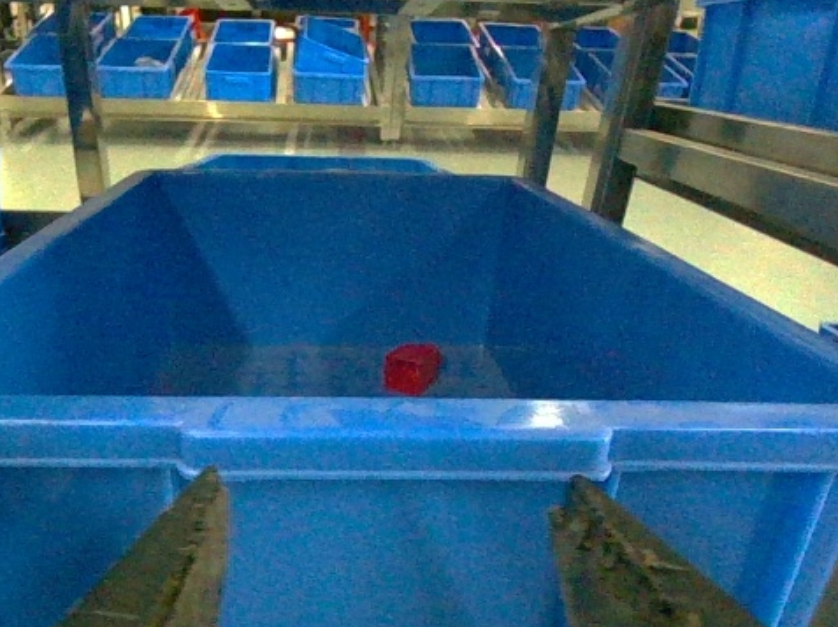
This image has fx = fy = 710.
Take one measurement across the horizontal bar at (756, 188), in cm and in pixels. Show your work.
Physical size ≈ 6.4 cm
Edge pixels: (742, 222), (769, 159)
Size in pixels = sqrt((769 - 742)^2 + (222 - 159)^2) = 69 px
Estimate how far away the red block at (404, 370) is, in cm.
64.3
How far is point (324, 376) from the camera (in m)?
0.634
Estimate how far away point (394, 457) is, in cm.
19.2
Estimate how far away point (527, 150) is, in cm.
102.1
